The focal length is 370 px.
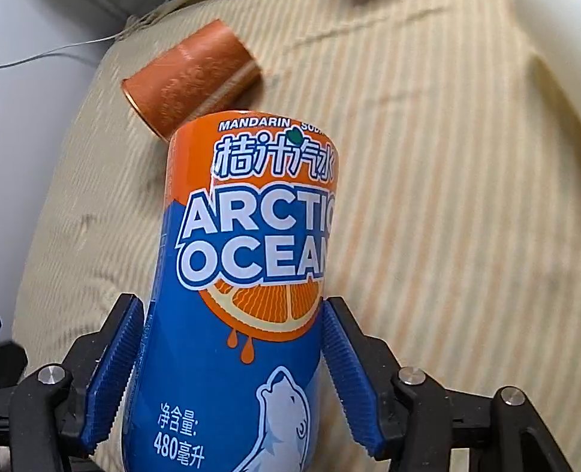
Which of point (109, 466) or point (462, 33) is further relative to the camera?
point (109, 466)

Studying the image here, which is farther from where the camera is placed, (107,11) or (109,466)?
(107,11)

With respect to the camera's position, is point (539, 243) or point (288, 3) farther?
point (288, 3)

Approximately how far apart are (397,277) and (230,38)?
0.180 meters

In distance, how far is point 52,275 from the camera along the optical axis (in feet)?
1.097

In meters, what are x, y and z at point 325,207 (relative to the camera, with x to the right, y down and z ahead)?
(0.011, -0.009, 0.113)

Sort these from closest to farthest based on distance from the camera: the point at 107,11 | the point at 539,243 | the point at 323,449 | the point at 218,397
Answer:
1. the point at 218,397
2. the point at 539,243
3. the point at 323,449
4. the point at 107,11

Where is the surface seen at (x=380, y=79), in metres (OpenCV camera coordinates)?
(0.057, -0.092, 0.204)

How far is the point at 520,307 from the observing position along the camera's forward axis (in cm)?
13.6

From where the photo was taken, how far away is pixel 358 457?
0.150m

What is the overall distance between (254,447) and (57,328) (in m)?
0.309

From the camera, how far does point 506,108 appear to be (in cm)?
16.0

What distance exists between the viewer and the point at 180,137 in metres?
0.109

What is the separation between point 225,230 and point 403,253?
10.4 cm

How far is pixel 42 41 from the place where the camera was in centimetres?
38.8

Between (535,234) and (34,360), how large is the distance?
0.443 meters

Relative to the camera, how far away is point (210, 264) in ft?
0.316

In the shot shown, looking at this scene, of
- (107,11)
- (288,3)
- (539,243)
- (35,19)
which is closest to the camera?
(539,243)

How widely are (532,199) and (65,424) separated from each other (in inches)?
7.43

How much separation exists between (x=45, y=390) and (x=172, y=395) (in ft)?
0.110

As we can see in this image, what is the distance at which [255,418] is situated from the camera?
0.087 metres

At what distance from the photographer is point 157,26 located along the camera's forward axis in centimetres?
37.1

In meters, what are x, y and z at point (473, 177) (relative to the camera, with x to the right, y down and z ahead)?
(0.090, -0.026, 0.163)
